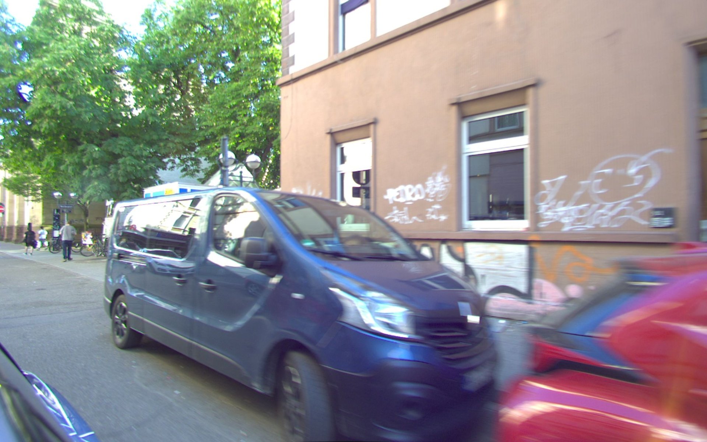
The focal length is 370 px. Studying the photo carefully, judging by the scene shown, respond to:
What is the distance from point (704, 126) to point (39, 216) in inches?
1470

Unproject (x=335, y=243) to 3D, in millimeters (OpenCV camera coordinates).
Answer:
(-103, 187, 3023)

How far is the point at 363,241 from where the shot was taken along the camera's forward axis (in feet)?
10.4

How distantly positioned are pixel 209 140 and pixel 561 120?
2046 centimetres

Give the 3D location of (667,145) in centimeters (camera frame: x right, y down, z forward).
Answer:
(387, -88, 446)

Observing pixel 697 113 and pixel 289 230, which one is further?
pixel 697 113

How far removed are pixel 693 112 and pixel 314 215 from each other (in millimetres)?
4667

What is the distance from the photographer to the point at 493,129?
7.67 metres

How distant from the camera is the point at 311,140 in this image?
8572 millimetres

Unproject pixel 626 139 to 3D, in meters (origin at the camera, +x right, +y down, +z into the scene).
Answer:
(3.58, -1.00, 4.72)

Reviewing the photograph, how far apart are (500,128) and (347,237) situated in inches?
230

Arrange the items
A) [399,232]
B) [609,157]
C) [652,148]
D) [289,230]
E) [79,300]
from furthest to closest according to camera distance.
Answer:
1. [79,300]
2. [609,157]
3. [652,148]
4. [399,232]
5. [289,230]

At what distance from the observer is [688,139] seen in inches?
171

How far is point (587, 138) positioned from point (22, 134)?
19396mm

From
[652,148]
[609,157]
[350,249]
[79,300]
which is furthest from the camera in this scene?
[79,300]

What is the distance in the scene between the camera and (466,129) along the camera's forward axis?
6295mm

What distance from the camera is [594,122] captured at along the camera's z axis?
4.95 meters

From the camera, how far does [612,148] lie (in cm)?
483

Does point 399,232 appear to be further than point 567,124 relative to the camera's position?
No

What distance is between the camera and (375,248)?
10.2ft

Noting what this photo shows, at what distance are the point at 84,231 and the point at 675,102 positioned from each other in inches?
1415

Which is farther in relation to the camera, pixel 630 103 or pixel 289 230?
pixel 630 103

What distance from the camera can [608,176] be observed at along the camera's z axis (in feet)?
15.8
